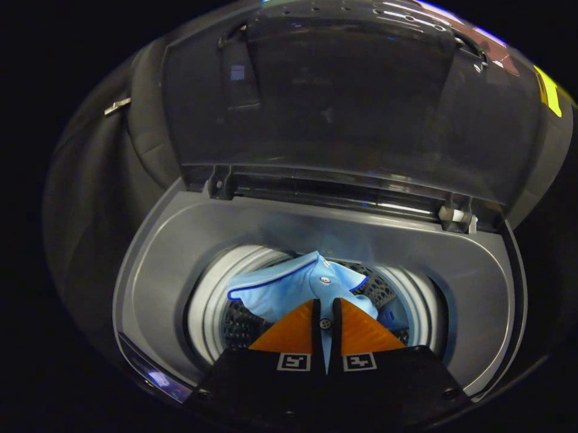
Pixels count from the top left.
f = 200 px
Comparing how far point (487, 178) and the washing machine located at (168, 252) are from the camera, the farther is the washing machine located at (168, 252).
Comparing how far point (379, 133) and point (196, 131) are from the camera, the nearer is point (379, 133).
From the viewpoint of this photo, point (246, 245) is 219 mm away.
Along the camera's viewing axis, point (182, 134) is 174 mm out.
The camera sees point (453, 212) at a depth of 127 mm.
